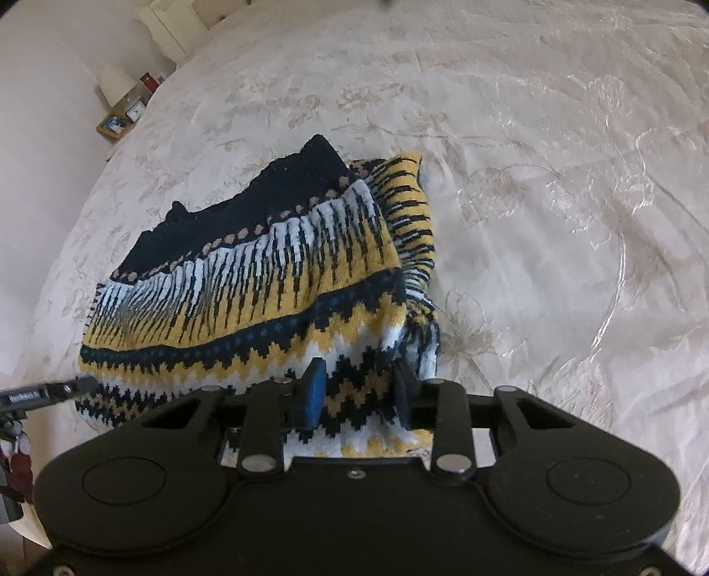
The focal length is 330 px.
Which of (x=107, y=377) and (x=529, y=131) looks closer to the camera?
(x=529, y=131)

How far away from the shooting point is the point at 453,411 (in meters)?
0.08

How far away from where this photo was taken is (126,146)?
75.8 centimetres

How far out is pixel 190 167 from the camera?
0.43 metres

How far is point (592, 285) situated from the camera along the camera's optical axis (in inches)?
6.11

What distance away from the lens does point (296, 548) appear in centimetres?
3.8

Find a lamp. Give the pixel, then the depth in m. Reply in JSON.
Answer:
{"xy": [116, 83], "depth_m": 1.090}

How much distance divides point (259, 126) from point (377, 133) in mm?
209

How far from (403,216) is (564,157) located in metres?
0.13

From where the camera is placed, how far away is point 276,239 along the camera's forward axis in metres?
0.25

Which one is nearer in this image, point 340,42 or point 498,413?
point 498,413

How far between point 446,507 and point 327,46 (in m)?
0.67

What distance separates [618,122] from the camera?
6.95 inches

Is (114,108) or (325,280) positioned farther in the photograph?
(114,108)

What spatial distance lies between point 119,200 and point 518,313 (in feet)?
2.37

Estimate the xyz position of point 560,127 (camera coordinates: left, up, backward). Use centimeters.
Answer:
(-15.9, 13.4, -20.3)

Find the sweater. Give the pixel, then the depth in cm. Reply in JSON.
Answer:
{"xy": [266, 275], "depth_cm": 23.4}

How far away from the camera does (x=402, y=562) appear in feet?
0.12

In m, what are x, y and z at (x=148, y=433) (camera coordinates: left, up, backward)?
(0.048, -0.031, -0.058)
